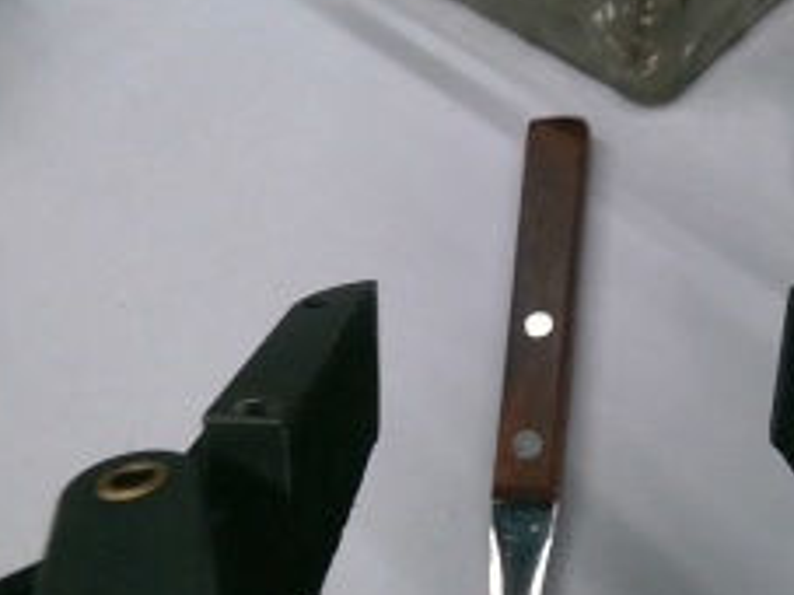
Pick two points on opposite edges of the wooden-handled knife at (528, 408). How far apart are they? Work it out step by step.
Actual span ≈ 1.4 cm
Edge pixels: (500, 406), (567, 412)
Apparent span = sqrt((567 - 500)^2 + (412 - 406)^2) = 67 px
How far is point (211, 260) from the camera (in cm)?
19.6
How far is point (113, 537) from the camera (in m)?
0.06
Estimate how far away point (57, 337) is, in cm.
18.9
